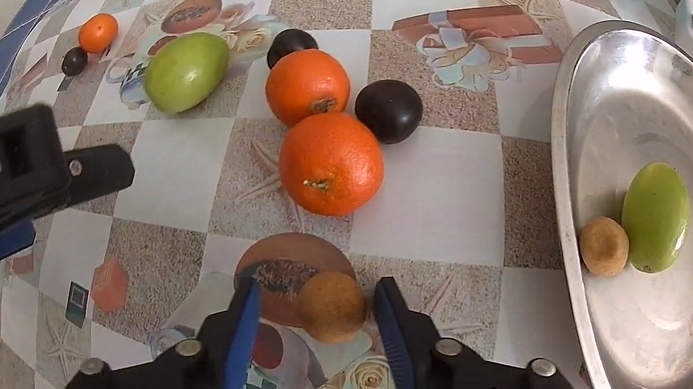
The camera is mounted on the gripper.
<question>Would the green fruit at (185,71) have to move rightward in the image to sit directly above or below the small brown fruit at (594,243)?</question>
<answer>yes</answer>
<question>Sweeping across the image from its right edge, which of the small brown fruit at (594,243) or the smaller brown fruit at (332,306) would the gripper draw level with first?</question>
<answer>the small brown fruit</answer>
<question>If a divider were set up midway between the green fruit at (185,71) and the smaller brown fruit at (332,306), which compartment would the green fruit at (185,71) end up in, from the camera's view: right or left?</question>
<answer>left</answer>
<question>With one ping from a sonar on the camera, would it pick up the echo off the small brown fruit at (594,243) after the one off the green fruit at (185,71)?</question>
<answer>no</answer>
